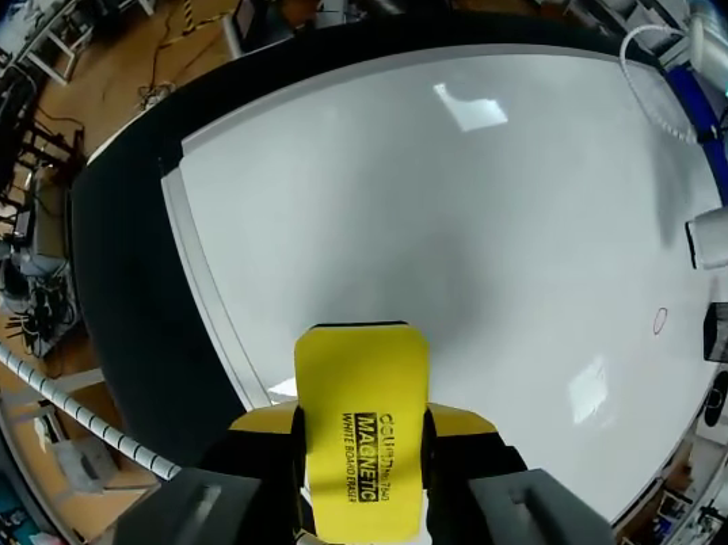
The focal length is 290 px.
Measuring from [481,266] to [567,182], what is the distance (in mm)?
111

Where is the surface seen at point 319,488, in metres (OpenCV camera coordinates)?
(-0.017, 0.079, 0.082)

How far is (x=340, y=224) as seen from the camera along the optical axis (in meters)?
0.164

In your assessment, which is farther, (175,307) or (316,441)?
(175,307)

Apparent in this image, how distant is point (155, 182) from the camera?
0.163 m

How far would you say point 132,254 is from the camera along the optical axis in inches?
6.19

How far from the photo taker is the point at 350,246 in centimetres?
16.3

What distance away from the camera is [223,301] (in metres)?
0.157

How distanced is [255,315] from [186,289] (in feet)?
0.172

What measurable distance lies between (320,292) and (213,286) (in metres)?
0.067

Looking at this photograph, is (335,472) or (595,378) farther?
(595,378)

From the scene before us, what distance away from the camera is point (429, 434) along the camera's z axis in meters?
0.081

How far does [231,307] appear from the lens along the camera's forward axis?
0.513 ft

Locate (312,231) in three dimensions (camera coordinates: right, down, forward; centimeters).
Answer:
(-3.0, -2.4, 16.3)

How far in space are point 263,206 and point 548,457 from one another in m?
0.276

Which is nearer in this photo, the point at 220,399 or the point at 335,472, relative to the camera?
the point at 335,472

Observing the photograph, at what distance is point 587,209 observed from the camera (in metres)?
0.174

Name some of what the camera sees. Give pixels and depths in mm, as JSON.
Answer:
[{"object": "yellow eraser", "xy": [364, 425], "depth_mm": 87}]
